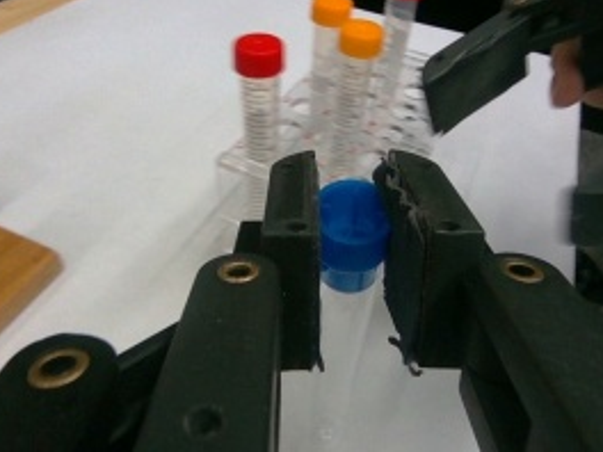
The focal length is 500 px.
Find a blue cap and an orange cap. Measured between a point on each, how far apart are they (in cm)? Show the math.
Blue cap: at (355, 229), depth ≈ 8.9 cm
Orange cap: at (362, 33), depth ≈ 22.7 cm
Offset in the image plane ≈ 7.8 cm
Depth offset = 22.7 - 8.9 = 13.8 cm
Distance = √(offset in the image plane² + depth offset²) = √(7.8² + 13.8²) = 15.9 cm
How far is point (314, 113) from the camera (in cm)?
26.7
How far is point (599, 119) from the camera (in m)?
1.281
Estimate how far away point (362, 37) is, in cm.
22.6
